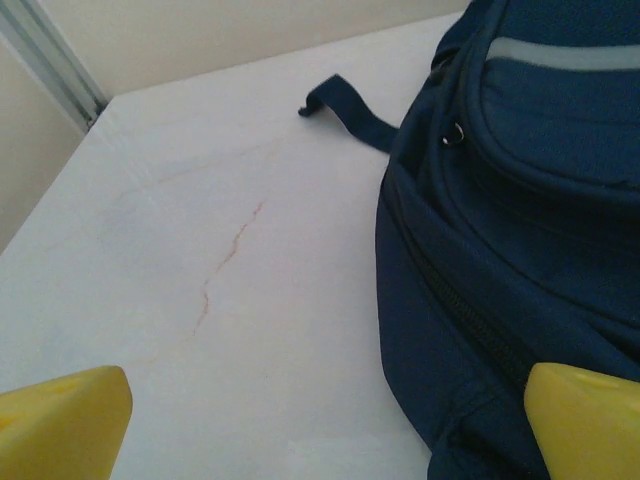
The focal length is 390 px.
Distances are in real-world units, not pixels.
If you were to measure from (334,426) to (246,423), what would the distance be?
0.038 m

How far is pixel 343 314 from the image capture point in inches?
7.37

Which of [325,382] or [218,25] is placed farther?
[218,25]

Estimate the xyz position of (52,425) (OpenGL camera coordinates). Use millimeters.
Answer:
(-48, -33, -70)

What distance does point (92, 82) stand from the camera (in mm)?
465

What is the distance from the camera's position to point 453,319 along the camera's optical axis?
0.142 m

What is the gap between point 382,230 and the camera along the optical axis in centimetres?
18.8

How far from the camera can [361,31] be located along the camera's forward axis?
0.412 meters

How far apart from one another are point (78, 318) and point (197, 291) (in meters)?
0.076

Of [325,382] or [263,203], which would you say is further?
[263,203]

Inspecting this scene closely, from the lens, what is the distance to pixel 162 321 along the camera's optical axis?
0.212m

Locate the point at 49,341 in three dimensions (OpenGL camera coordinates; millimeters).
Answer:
(-156, -59, -223)

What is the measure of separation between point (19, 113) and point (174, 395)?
0.377 m

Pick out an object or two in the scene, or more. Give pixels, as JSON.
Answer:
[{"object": "bag", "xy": [520, 220]}]

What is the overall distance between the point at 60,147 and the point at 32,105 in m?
0.047

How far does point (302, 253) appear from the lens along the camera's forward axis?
21.9 cm

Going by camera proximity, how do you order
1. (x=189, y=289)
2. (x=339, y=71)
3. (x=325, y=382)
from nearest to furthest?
(x=325, y=382), (x=189, y=289), (x=339, y=71)

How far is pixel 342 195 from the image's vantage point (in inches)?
9.54
